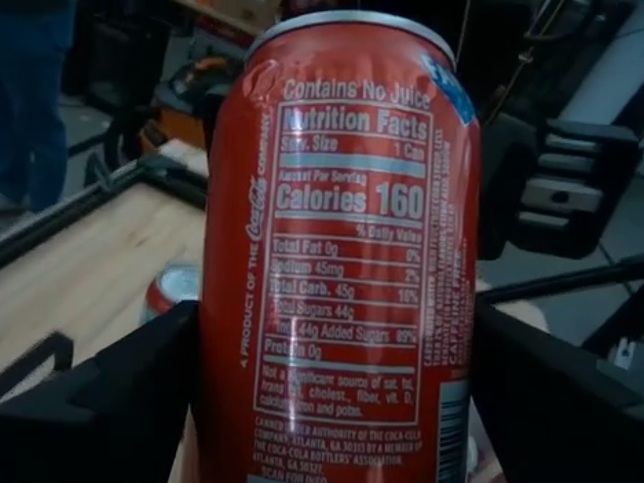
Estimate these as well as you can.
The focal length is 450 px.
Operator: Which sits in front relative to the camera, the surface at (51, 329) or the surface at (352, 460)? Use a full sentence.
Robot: For the surface at (51, 329) versus the surface at (352, 460), closer to the camera is the surface at (352, 460).
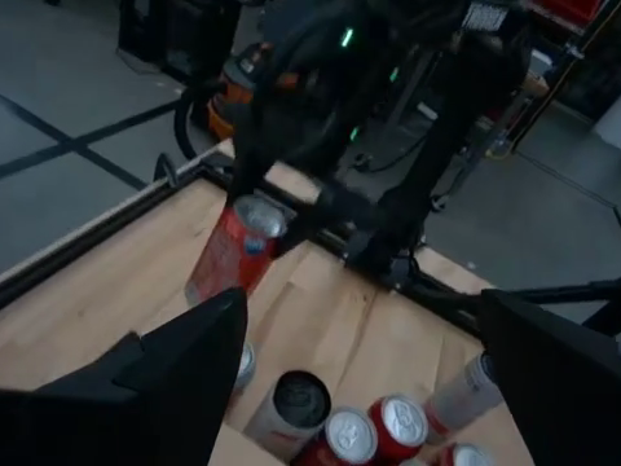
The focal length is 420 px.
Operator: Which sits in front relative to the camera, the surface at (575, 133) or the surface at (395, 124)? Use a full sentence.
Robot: For the surface at (575, 133) versus the surface at (395, 124), closer to the camera is the surface at (395, 124).
